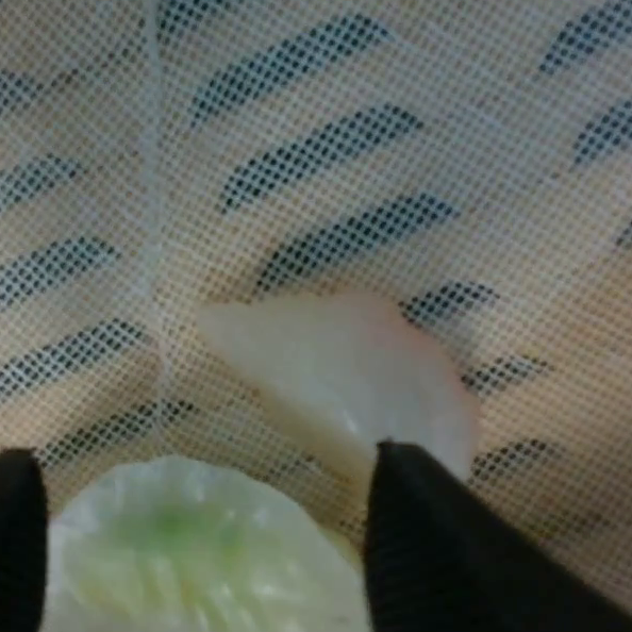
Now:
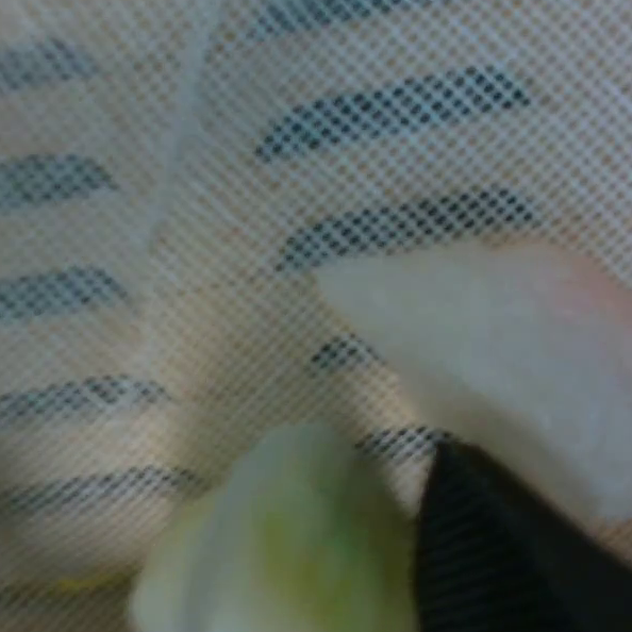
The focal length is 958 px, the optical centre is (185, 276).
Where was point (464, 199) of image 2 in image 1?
[380, 212]
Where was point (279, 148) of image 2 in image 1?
[230, 201]
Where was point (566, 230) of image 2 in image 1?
[467, 221]
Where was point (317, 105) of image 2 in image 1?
[251, 163]
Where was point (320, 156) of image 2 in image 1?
[263, 200]
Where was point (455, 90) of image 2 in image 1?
[351, 132]
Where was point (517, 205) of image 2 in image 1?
[423, 209]
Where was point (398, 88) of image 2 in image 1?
[308, 139]
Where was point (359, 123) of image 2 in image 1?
[285, 170]
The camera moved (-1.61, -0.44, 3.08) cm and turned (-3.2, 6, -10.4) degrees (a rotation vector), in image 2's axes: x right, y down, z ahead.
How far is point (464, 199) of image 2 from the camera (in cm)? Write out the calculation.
In image 1: (380, 212)
Lens distortion: small
Without the rotation = (380, 212) rotated by (3.2, -6, 10.4) degrees = (291, 187)
Parallax in x = 291 - 464 = -173 px
Pixels from centre = 291 - 185 = 106 px
Depth = (focal length · move right - pixels from centre · move ahead) / parallax = (958 · (-1.61) - 106 · 3.08) / (-173) = (-1542.38 - 326.48) / (-173) = -1868.86 / (-173) = 10.8 cm
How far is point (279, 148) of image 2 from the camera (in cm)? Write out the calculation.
In image 1: (230, 201)
Lens distortion: small
Without the rotation = (230, 201) rotated by (3.2, -6, 10.4) degrees = (148, 147)
Parallax in x = 148 - 279 = -131 px
Pixels from centre = 148 - 185 = -37 px
Depth = (focal length · move right - pixels from centre · move ahead) / parallax = (958 · (-1.61) - (-37) · 3.08) / (-131) = (-1542.38 - (-113.96)) / (-131) = -1428.42 / (-131) = 10.9 cm
